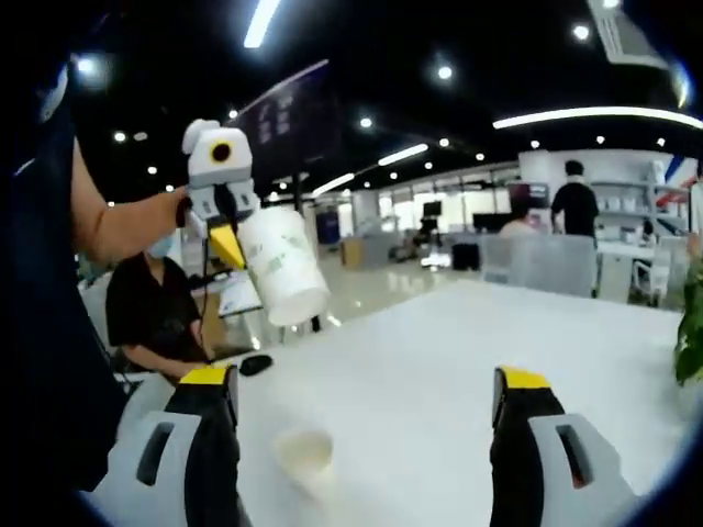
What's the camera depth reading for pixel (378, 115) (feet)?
Approximately 10.2 feet.
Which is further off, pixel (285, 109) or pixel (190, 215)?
Pixel (285, 109).
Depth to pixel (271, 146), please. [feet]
Approximately 2.1 feet.
